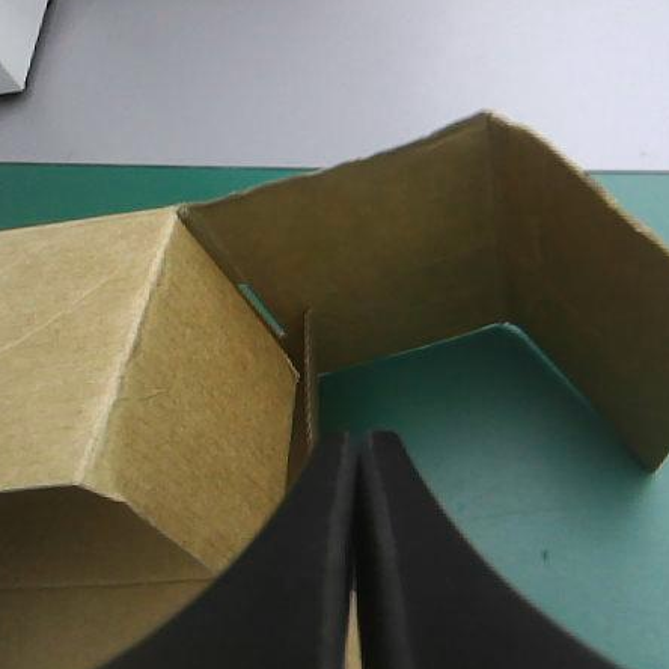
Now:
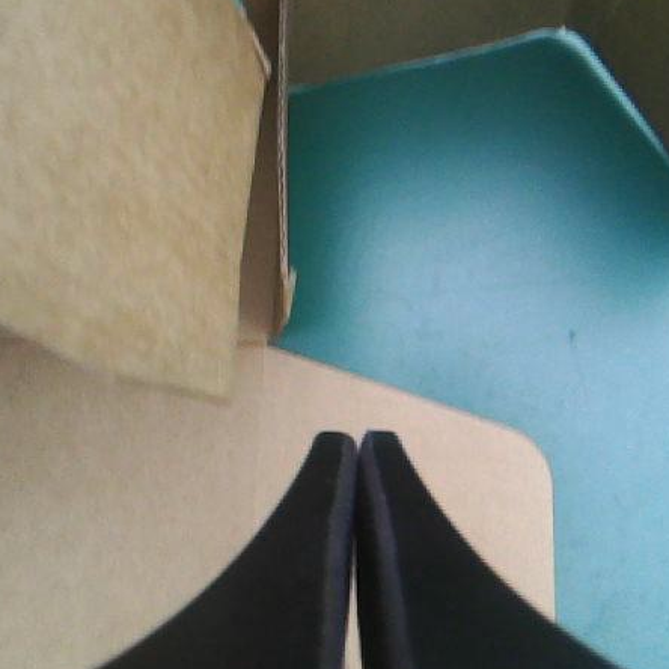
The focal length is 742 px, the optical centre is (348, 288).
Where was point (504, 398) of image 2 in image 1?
hidden
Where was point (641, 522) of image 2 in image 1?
out of view
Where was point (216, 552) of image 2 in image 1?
out of view
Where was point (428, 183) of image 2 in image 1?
[423, 438]
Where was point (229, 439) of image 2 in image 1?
hidden
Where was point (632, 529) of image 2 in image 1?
out of view
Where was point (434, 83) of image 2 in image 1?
[422, 365]
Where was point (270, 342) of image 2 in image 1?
hidden
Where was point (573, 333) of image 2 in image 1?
[543, 552]
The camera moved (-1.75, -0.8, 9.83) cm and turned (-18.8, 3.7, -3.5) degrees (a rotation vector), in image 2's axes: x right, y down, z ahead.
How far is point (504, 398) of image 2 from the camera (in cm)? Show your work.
Same point in image 1: hidden, so can't triangulate
Depth ≈ 25.7 cm
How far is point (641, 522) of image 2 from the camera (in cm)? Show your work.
Same point in image 1: out of view, so can't triangulate
Depth ≈ 24.6 cm
